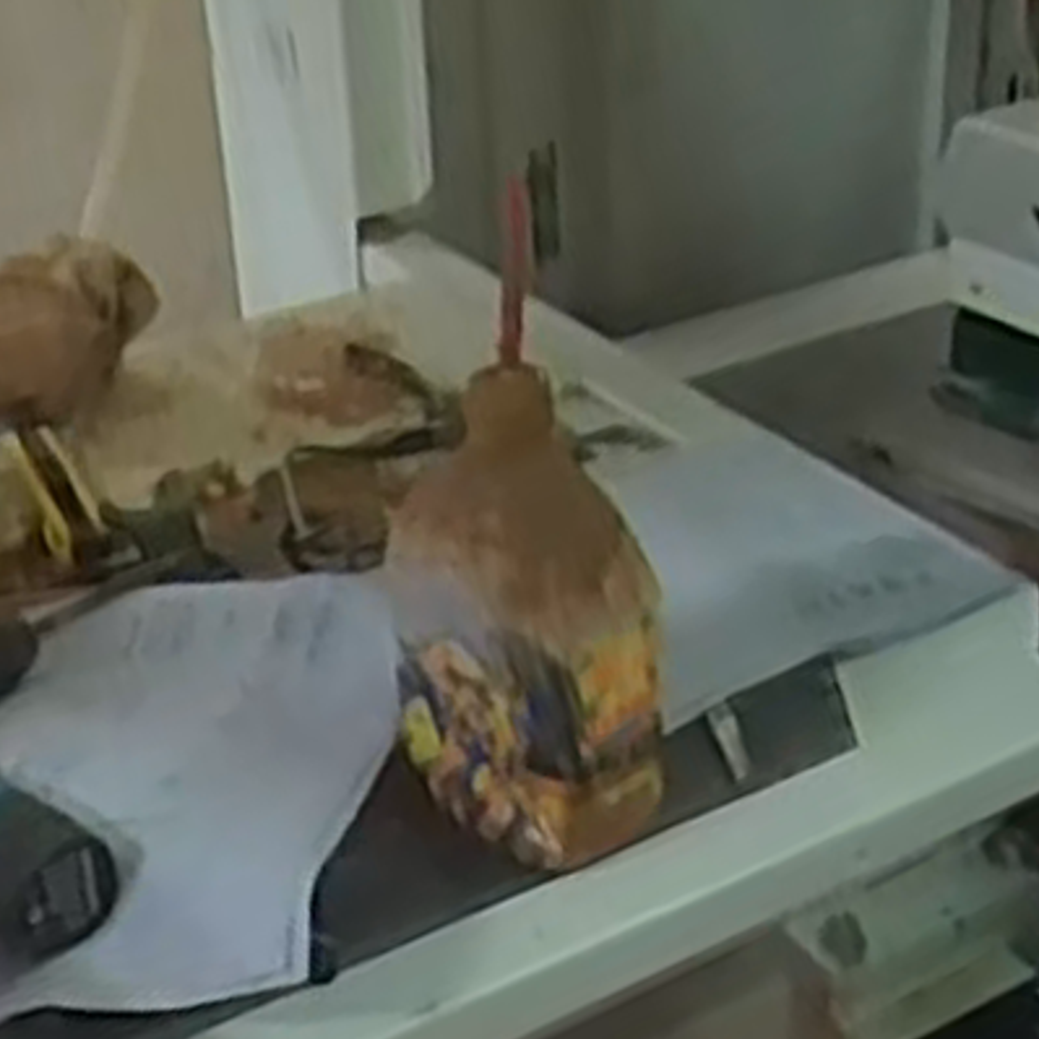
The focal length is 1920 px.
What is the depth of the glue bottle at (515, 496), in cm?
74.3
